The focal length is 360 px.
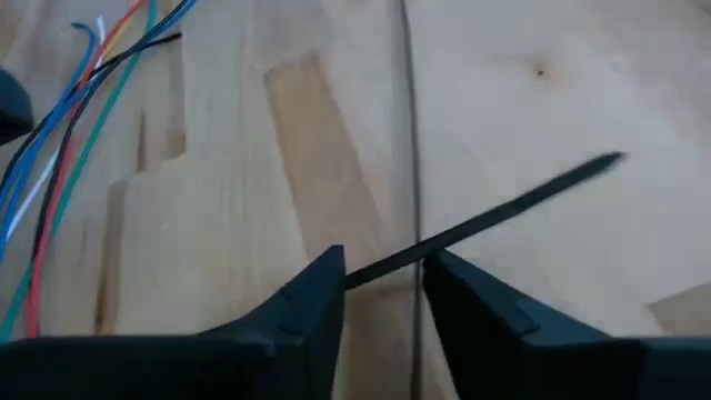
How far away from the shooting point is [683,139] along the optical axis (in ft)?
0.388

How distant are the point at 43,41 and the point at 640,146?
37.4 centimetres

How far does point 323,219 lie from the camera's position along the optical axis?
0.446 feet

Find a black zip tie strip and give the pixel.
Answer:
[511, 206]

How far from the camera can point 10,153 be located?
20.5 centimetres

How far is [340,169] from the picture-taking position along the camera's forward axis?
0.145 m

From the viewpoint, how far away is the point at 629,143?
4.79 inches

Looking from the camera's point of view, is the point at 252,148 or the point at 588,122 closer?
the point at 588,122

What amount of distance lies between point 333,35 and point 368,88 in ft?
0.154

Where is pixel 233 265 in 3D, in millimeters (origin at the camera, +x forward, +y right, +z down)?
(135, -46, 24)

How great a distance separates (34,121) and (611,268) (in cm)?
30.1

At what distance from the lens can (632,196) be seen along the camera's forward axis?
0.113 metres

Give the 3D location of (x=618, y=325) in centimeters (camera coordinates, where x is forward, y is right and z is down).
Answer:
(9.8, 7.2, 3.4)

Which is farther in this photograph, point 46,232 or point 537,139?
point 46,232

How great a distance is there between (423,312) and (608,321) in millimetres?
50

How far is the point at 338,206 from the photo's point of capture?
13.7 centimetres

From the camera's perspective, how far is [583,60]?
143 mm

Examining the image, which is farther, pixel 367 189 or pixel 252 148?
pixel 252 148
